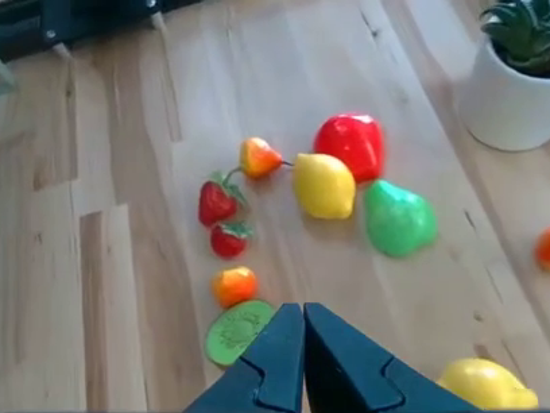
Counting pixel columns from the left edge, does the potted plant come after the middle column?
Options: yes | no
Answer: yes
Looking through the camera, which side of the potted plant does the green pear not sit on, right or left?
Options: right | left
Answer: right
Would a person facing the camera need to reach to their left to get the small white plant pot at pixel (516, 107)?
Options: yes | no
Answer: yes
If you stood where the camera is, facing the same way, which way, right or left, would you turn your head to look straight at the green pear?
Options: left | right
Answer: right
